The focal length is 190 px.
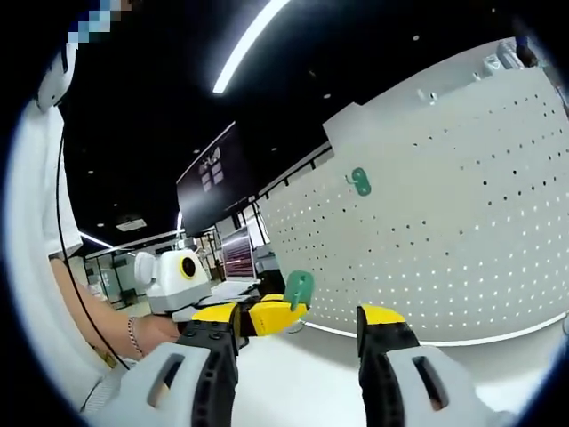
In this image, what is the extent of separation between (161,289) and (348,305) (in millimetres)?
341

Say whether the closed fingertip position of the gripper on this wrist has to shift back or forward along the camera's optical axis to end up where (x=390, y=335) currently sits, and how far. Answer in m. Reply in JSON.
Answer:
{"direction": "back", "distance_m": 0.066}

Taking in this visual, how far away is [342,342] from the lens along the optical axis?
0.348 meters

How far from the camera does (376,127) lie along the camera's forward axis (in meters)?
2.375

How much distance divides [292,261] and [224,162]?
514 millimetres

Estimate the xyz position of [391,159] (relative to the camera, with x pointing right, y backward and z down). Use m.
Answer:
(0.137, -0.234, -0.084)

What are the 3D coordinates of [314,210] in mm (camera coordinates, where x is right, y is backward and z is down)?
(37, -372, -16)

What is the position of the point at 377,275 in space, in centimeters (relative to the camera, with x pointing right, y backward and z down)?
(14.0, -29.0, 9.7)

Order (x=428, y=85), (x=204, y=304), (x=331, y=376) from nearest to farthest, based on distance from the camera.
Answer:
(x=204, y=304), (x=331, y=376), (x=428, y=85)

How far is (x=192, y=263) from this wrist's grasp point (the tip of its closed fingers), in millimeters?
144

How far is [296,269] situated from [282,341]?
210 millimetres

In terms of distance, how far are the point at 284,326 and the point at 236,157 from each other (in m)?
0.670

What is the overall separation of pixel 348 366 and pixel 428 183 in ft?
1.114

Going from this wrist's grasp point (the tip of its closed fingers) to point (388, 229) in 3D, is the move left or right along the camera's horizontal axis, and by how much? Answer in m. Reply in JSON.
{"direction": "right", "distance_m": 0.131}

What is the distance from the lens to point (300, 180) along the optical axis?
38.3 cm

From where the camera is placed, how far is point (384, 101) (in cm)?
216.9

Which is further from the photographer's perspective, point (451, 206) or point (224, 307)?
point (451, 206)

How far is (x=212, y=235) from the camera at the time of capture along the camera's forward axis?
14.159 ft

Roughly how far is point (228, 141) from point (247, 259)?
20.05 inches

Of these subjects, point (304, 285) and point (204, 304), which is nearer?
point (304, 285)

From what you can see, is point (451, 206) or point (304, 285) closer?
point (304, 285)

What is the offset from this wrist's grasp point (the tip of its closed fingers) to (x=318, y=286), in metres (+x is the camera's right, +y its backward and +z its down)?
(0.042, -0.283, 0.100)

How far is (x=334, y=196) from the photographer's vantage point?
0.327m

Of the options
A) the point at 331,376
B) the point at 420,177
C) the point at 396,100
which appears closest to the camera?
the point at 420,177

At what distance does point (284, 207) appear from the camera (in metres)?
0.444

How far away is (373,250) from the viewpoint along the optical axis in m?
0.288

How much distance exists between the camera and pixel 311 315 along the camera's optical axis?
458 mm
